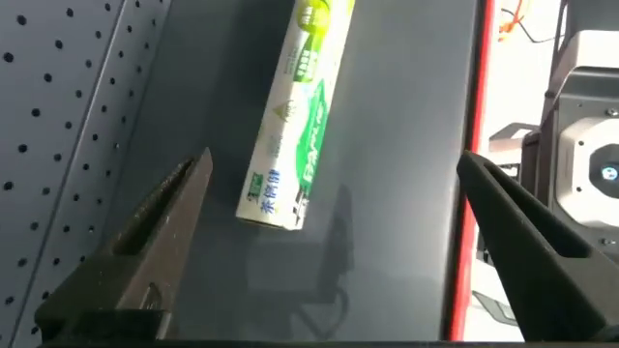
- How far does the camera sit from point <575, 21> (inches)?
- around 17.0 inches
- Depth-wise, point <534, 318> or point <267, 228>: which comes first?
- point <534, 318>
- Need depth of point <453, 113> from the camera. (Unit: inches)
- around 10.2 inches
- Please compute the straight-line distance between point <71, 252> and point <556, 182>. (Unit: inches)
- around 21.0 inches
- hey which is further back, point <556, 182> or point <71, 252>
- point <556, 182>
